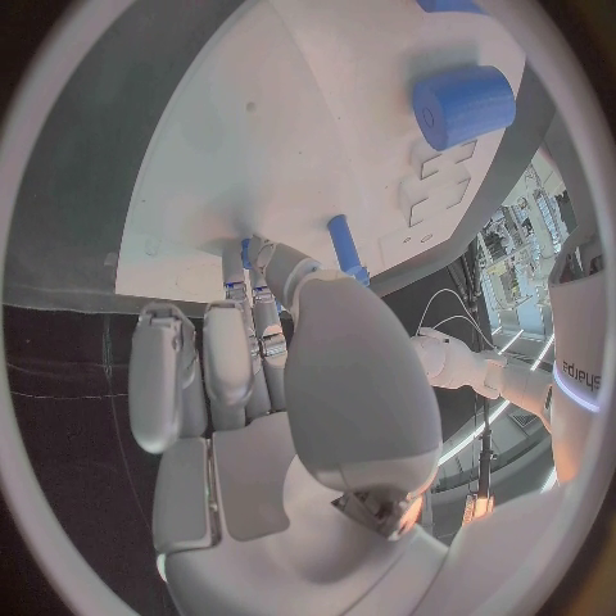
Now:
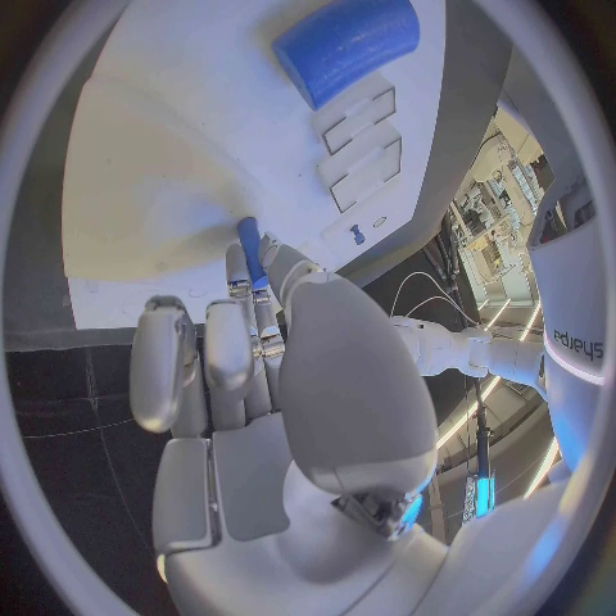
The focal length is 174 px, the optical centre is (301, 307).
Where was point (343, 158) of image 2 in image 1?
[427, 184]
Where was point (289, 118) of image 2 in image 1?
[399, 140]
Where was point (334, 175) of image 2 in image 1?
[417, 196]
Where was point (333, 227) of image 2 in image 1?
[390, 236]
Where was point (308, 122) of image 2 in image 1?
[409, 148]
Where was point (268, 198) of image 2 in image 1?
[357, 200]
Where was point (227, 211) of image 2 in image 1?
[321, 202]
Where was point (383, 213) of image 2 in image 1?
[430, 231]
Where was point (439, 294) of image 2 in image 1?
[463, 313]
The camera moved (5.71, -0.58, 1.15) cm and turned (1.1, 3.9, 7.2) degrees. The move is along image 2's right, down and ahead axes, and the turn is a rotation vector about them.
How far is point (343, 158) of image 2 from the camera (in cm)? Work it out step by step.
Match in image 1: (427, 184)
Lens distortion: too large to triangulate
Depth ~ 10.8 cm
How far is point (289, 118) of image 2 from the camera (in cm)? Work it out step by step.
Match in image 1: (399, 140)
Lens distortion: too large to triangulate
Depth ~ 8.2 cm
